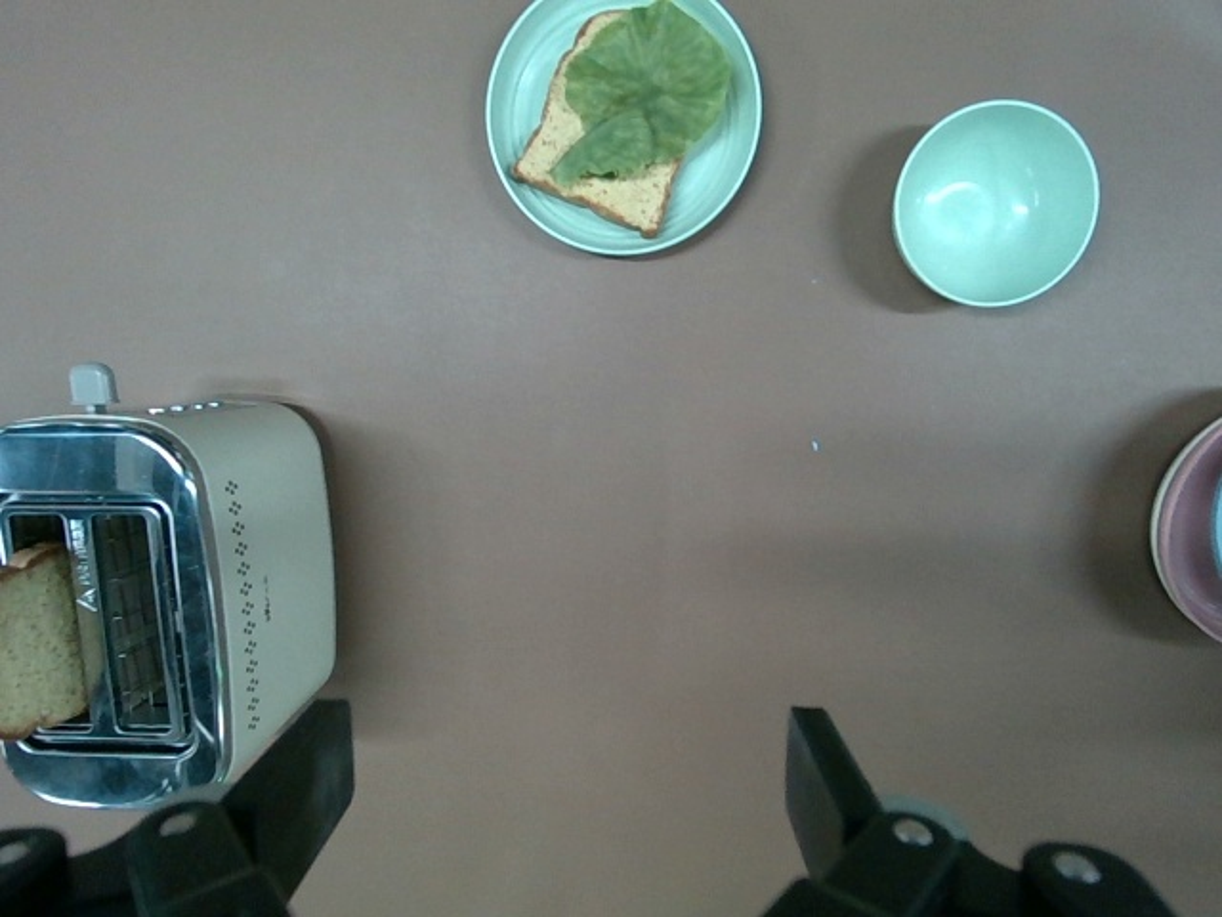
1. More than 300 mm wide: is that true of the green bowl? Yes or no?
no
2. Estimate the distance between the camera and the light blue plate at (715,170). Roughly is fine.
542 mm
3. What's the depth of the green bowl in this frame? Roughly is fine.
534 mm
